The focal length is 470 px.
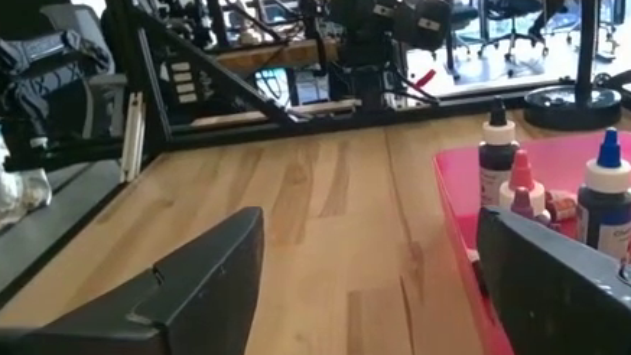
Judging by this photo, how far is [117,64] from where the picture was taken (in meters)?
0.787

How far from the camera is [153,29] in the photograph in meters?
0.749

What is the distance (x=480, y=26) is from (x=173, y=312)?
180.09 inches

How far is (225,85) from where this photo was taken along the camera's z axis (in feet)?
2.599

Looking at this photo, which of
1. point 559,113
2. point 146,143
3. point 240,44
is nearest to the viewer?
point 559,113

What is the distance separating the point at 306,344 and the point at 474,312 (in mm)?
122

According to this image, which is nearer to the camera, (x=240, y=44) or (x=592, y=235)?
(x=592, y=235)

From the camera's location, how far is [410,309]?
35.3 centimetres

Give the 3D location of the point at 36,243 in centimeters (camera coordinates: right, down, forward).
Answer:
(-31.9, 7.5, 55.7)

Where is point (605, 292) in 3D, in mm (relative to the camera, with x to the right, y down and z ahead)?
(42, 16, 66)

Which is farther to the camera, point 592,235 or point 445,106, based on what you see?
point 445,106

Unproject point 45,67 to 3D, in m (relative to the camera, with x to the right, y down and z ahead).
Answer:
(-0.448, -0.184, 0.792)

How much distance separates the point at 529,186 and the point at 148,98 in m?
0.645

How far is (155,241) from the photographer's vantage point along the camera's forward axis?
0.519 metres

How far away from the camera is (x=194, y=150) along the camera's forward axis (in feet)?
2.617

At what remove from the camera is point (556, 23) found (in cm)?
384.4

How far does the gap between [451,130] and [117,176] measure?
20.03 inches

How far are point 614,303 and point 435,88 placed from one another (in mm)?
798

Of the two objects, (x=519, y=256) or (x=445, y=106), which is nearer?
(x=519, y=256)

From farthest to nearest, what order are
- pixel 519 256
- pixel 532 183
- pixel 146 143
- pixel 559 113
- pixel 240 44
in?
1. pixel 240 44
2. pixel 146 143
3. pixel 559 113
4. pixel 532 183
5. pixel 519 256

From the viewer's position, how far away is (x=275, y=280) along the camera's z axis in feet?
1.362

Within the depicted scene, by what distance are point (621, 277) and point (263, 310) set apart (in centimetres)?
33.5

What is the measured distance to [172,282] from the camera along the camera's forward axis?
7.1 centimetres
